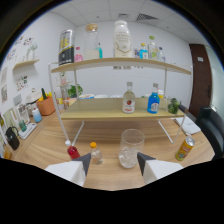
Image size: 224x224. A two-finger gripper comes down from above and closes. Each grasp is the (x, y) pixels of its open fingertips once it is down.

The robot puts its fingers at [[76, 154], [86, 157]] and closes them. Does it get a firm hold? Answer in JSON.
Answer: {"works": false, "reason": "misses"}

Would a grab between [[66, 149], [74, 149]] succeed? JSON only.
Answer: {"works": true}

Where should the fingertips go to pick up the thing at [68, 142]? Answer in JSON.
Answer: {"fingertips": [[67, 154], [73, 143]]}

